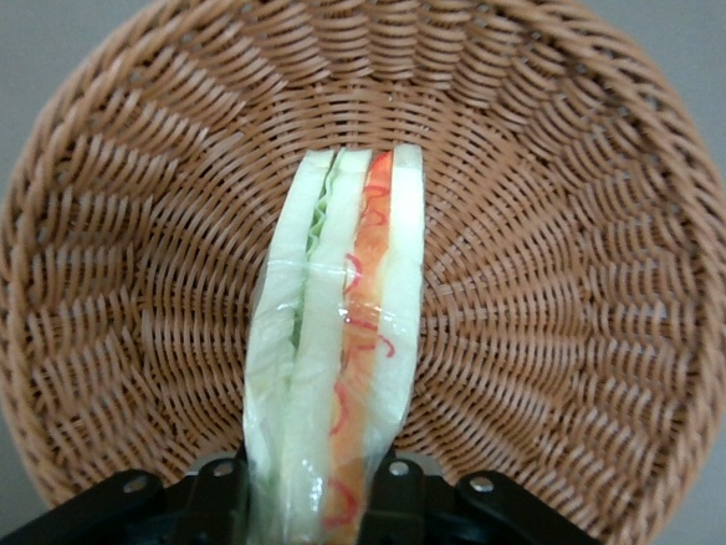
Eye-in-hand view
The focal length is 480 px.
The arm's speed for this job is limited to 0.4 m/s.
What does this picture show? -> It shows a wrapped, sandwich-like item held by a black gripper over a woven basket.
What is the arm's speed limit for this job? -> 0.4 m/s
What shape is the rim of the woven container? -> Round
How far is the basket at (558, 285) from me, looking through this camera? A rough figure will do. -> 226 mm
Depth to pixel (185, 210), please. A rough figure will do. -> 222 mm
Okay, pixel (359, 116) versus pixel (121, 107): which one's closer to the camera? -> pixel (121, 107)
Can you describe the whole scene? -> A black gripper holds a clear-wrapped item that looks like a sandwich, with pale layers and green and orange fillings. Behind it is a round, woven brown basket with nothing else visible inside. The surface around the basket is plain grey.
What distance is pixel (221, 388) from the camera at? A rough figure will do. -> 232 mm
